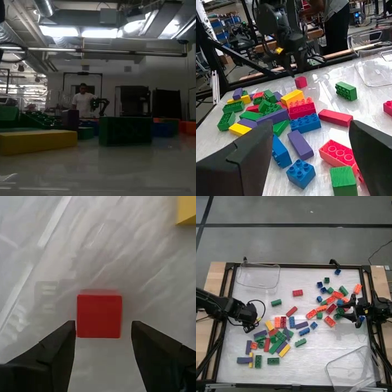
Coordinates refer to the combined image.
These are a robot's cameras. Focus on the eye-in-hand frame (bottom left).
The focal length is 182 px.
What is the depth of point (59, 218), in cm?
13.8
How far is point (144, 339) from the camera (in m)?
0.08
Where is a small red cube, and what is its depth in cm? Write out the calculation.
Position in the image: (98, 315)
Edges: (76, 313), (122, 313)
Size in pixels = 122 - 76 = 46 px
True size ≈ 3.0 cm
Depth = focal length * true size / size in pixels = 182 * 3.0 / 46 = 11.9 cm
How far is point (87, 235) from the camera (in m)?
0.14
